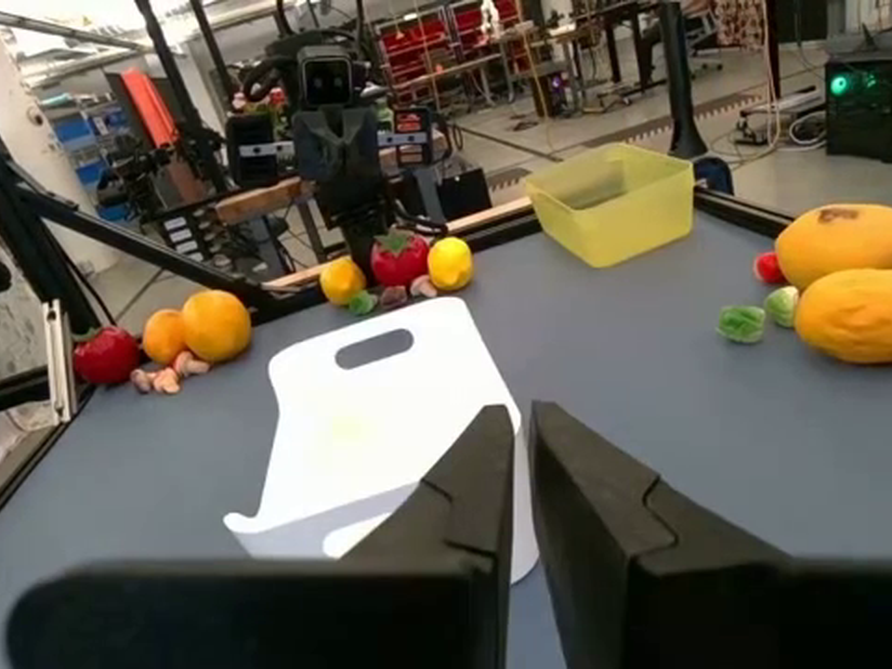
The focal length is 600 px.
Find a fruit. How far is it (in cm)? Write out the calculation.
Position in the image: (879, 316)
Endpoints: (878, 270), (878, 363)
Size in pixels = 363 - 270 = 93 px
Actual size ≈ 5.2 cm
Distance = focal length · actual size / size in pixels = 600 · 5.2 / 93 = 33.5 cm
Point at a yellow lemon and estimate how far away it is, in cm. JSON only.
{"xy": [448, 259], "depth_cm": 61.0}
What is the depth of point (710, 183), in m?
0.751
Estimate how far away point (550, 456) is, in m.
0.086
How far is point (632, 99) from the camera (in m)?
3.953
